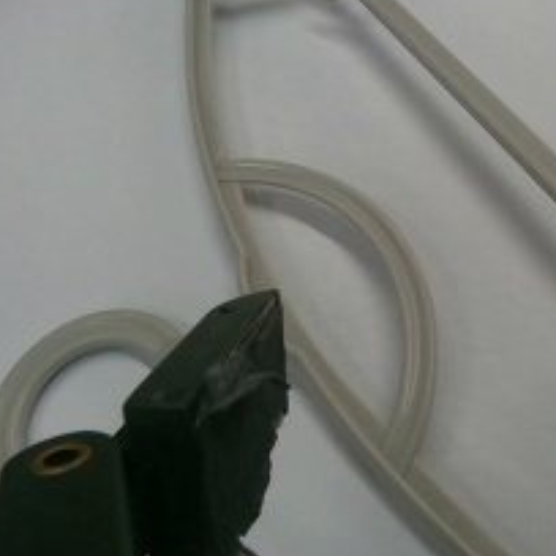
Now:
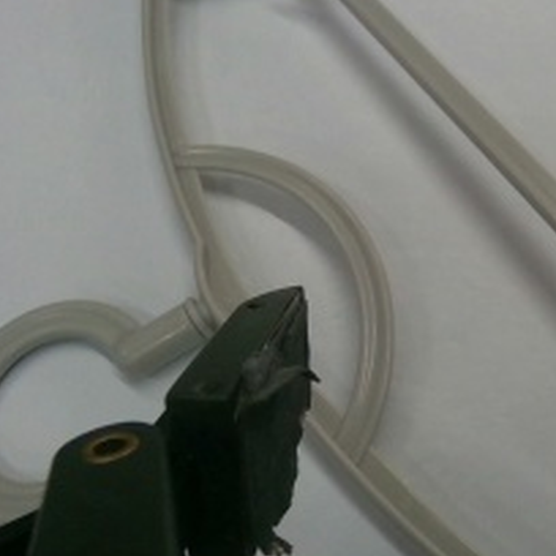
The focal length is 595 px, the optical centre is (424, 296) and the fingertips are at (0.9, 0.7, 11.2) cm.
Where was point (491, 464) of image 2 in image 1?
[535, 478]
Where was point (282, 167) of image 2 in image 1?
[322, 181]
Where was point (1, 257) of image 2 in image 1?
[45, 267]
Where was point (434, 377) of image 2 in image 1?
[477, 390]
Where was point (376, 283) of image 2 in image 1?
[419, 296]
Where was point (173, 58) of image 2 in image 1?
[214, 74]
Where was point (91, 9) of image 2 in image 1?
[134, 28]
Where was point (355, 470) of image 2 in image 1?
[400, 481]
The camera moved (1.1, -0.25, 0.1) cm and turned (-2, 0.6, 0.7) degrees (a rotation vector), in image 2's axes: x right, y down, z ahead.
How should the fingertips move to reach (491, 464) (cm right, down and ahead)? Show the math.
Same point in image 1: (535, 478)
Lens distortion: small
Without the rotation = (535, 478) rotated by (2, -0.6, -0.7) degrees = (530, 454)
Shift in x = 530 − 491 = 39 px
Pixels from centre = 530 − 424 = 106 px
Depth = (focal length × move right − pixels from centre × move ahead) / shift = (595 × 1.1 − 106 × 0.1) / 39 = (654.5 − 10.6) / 39 = 643.9 / 39 = 16.5 cm
Right of the camera = (x − centre x) × depth / focal length = (491 − 424) × 16.5 / 595 = 1.9 cm
Down from the camera = (y − centre y) × depth / focal length = (464 − 296) × 16.5 / 595 = 4.7 cm
Offset = (right, down, depth) − fingertips = (1.9, 4.7, 16.5) − (0.9, 0.7, 11.2) = (1.0, 4.0, 5.3) cm
Is that point where the fingertips would close? no
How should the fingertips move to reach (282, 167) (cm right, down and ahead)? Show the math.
Same point in image 1: (322, 181)
Lens distortion: small
Without the rotation = (322, 181) rotated by (2, -0.6, -0.7) degrees = (313, 160)
Shift in x = 313 − 282 = 31 px
Pixels from centre = 313 − 424 = -111 px
Depth = (focal length × move right − pixels from centre × move ahead) / shift = (595 × 1.1 − (-111) × 0.1) / 31 = (654.5 − (-11.1)) / 31 = 665.6 / 31 = 21.5 cm
Right of the camera = (x − centre x) × depth / focal length = (282 − 424) × 21.5 / 595 = -5.1 cm
Down from the camera = (y − centre y) × depth / focal length = (167 − 296) × 21.5 / 595 = -4.7 cm
Offset = (right, down, depth) − fingertips = (-5.1, -4.7, 21.5) − (0.9, 0.7, 11.2) = (-6.0, -5.4, 10.3) cm
Is that point where the fingertips would close? no
